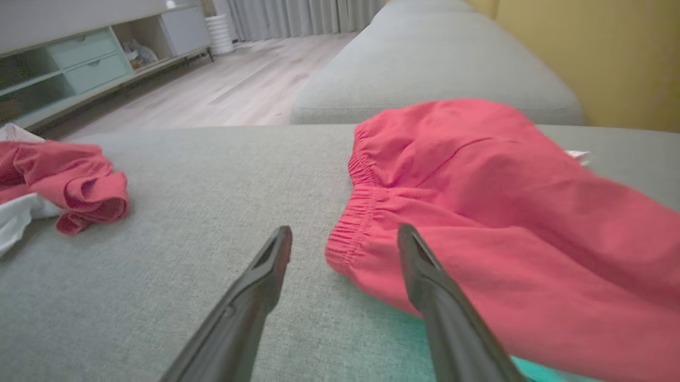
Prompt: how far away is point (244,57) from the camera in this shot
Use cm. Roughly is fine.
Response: 263 cm

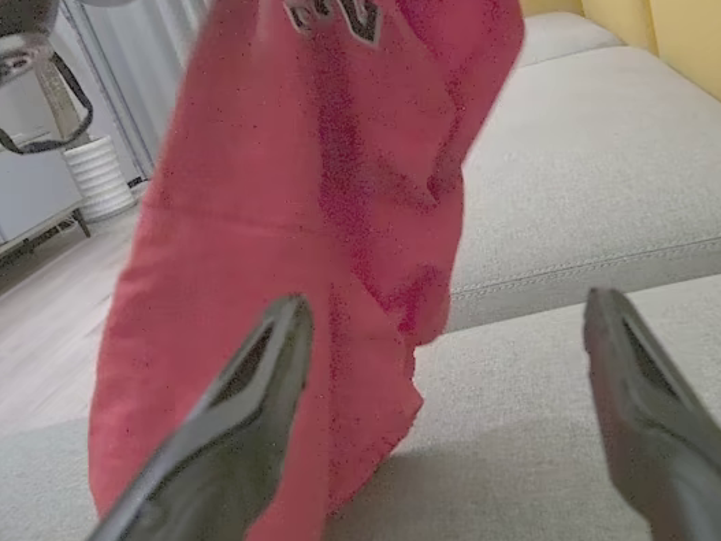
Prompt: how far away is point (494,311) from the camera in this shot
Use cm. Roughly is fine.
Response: 59 cm

